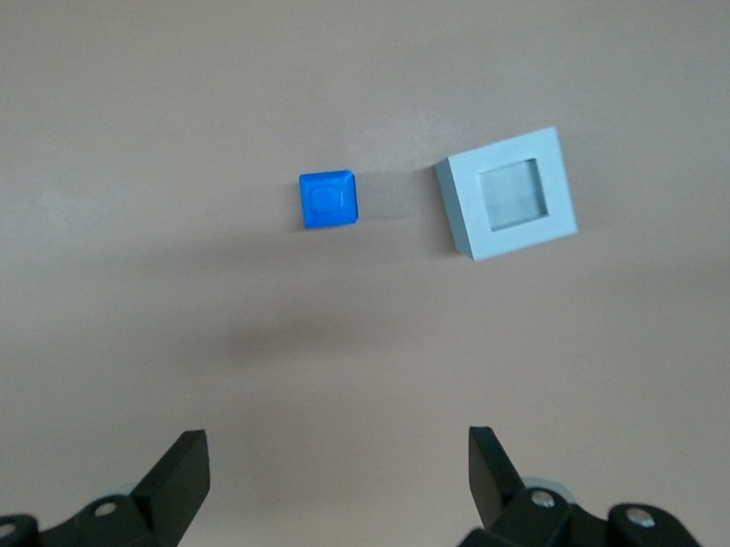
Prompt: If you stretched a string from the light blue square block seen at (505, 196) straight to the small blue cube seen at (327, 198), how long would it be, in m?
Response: 0.149

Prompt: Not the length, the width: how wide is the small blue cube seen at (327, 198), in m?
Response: 0.046

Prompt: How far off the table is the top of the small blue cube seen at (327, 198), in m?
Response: 0.075

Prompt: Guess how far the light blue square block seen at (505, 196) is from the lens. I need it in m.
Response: 0.370

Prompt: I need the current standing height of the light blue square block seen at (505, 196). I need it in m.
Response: 0.078

